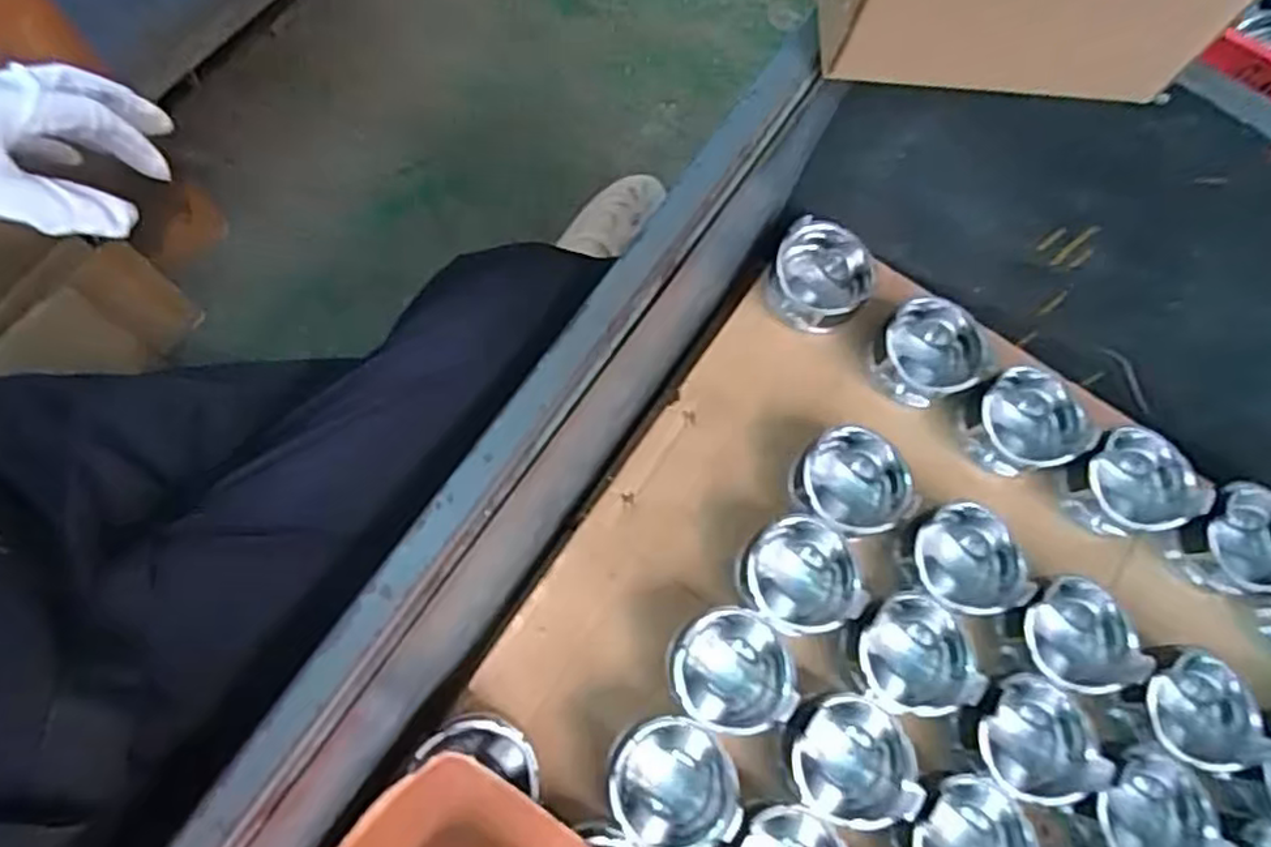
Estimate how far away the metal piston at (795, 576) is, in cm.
62.8
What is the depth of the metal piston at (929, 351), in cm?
69.6
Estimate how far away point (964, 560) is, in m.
0.609
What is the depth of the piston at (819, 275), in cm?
71.4
